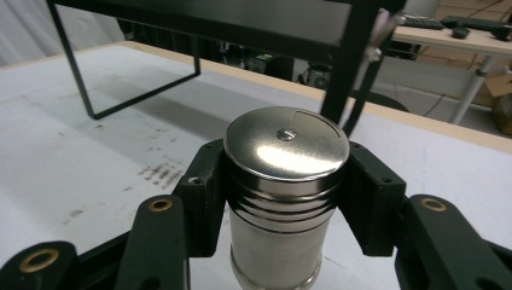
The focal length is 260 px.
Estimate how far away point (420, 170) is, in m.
0.292
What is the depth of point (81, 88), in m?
0.318
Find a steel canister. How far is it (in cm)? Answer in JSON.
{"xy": [286, 148], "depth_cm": 7.7}
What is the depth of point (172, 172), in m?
0.269
